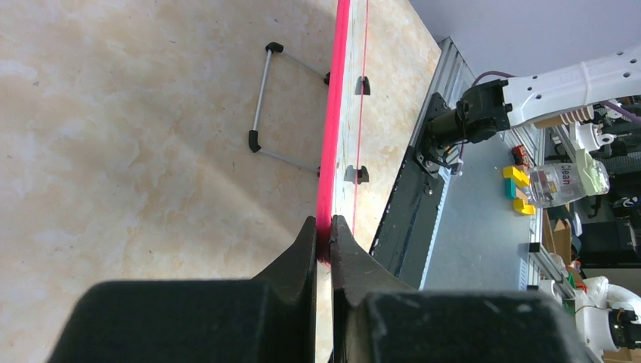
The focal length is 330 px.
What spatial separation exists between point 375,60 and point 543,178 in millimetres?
614

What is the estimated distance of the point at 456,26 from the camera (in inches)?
30.88

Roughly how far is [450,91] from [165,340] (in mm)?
810

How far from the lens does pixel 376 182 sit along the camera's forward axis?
517mm

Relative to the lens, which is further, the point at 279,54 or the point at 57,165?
the point at 279,54

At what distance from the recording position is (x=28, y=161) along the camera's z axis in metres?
0.251

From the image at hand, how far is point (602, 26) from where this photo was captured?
2.213 ft

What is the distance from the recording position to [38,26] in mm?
272

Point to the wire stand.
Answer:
(262, 94)

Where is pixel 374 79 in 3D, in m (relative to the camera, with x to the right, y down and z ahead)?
(0.085, -0.179, 0.571)

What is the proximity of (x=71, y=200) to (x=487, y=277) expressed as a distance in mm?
711

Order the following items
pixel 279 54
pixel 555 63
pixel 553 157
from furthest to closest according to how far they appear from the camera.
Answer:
pixel 553 157 → pixel 555 63 → pixel 279 54

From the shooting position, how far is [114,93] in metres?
0.299

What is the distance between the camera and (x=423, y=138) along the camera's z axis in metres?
0.623

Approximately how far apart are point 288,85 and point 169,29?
15.2 centimetres

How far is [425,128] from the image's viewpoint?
0.633 m

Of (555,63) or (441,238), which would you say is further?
(555,63)

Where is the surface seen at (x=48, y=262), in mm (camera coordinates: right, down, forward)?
(-212, 62, 246)
